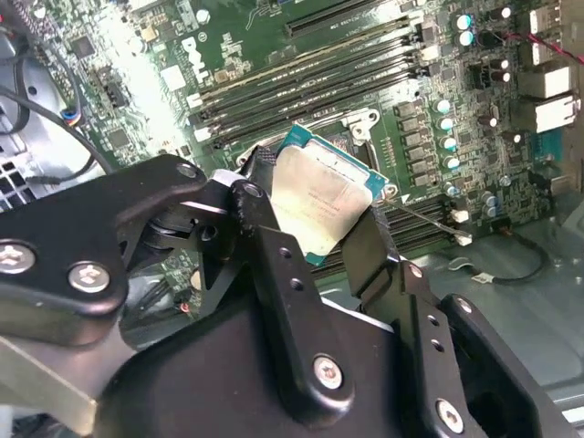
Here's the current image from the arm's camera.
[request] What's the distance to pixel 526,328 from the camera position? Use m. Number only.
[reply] 0.206
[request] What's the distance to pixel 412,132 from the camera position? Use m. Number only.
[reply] 0.248
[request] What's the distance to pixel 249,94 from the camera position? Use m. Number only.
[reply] 0.237
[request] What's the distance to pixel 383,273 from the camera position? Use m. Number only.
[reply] 0.130
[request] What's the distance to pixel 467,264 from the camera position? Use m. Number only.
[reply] 0.266
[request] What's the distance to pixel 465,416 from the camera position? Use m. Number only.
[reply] 0.071
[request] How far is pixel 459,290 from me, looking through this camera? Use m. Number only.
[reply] 0.251
